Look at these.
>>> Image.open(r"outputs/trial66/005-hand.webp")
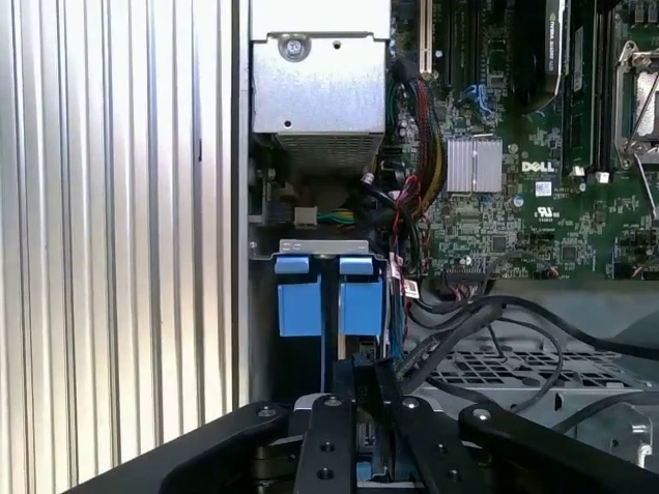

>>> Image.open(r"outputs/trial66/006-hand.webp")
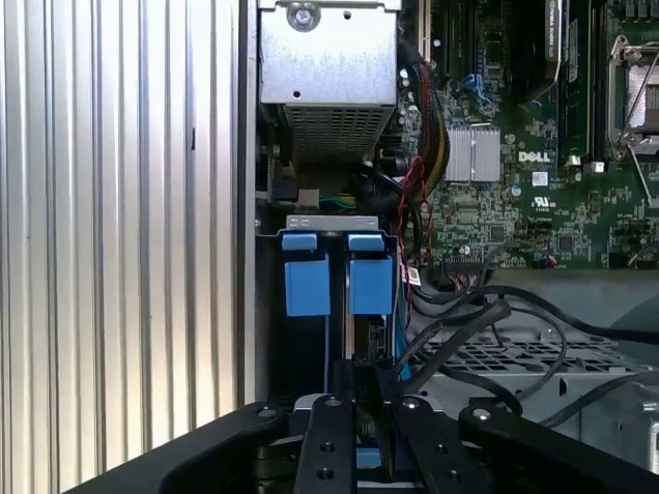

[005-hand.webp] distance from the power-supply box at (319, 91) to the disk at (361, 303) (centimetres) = 10
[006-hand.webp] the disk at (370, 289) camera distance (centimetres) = 20
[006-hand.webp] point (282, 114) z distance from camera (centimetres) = 20
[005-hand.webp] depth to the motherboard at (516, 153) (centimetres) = 33
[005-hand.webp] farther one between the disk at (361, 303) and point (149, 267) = point (149, 267)
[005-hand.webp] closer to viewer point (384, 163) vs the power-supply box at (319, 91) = power-supply box at (319, 91)
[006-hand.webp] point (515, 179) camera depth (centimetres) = 34
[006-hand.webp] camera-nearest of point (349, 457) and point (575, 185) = point (349, 457)
